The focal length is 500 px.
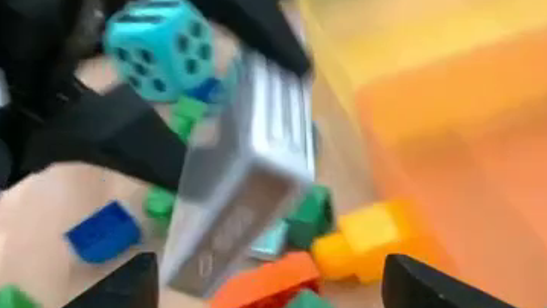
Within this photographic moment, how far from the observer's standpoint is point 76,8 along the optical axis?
0.563 ft

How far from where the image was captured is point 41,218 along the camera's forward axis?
0.403 meters

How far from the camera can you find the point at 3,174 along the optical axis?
0.194 metres

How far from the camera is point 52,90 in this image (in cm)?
19.0

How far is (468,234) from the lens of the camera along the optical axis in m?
0.308

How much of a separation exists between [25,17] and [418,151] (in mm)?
286

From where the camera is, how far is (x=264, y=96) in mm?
137

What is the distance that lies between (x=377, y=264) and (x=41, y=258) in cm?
25.5

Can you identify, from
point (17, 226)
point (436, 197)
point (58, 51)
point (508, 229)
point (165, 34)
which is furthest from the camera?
point (165, 34)

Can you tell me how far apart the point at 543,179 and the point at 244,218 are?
266 mm

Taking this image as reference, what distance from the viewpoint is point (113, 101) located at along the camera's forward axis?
0.211 meters

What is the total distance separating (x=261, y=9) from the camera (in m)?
0.147

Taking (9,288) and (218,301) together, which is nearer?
(218,301)

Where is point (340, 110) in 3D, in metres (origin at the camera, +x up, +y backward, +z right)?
(0.036, -0.428, 0.055)

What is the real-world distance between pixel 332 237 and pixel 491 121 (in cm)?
16.7

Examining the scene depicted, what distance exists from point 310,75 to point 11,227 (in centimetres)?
35.4

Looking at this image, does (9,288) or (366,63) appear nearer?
(9,288)

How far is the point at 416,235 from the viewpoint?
0.277m

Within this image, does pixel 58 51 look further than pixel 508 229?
No

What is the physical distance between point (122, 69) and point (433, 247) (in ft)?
1.140

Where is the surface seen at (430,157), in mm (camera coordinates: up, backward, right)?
(-3, -363, 111)

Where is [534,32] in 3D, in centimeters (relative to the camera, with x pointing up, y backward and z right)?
(7.7, -33.8, 16.6)

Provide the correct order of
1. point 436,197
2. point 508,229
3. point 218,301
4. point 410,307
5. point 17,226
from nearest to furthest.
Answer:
1. point 410,307
2. point 218,301
3. point 508,229
4. point 436,197
5. point 17,226
